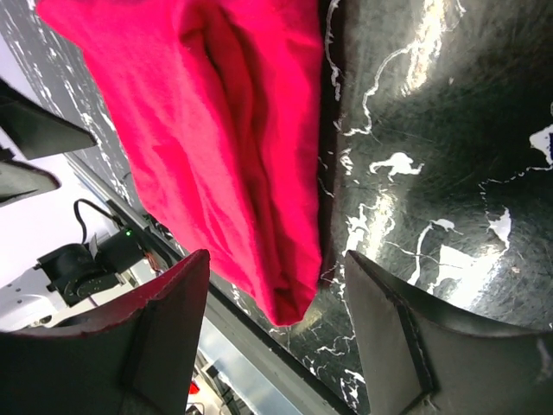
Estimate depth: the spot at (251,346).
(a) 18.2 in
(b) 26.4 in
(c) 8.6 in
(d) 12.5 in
(a)
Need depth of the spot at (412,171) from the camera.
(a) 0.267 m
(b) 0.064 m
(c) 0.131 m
(c)
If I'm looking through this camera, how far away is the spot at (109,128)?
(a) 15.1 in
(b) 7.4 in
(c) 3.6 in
(a)
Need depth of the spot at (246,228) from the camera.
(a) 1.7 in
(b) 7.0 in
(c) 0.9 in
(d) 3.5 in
(b)
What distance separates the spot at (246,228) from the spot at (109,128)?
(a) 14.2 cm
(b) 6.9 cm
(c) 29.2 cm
(c)
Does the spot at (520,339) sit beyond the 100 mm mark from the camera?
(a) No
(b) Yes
(a)
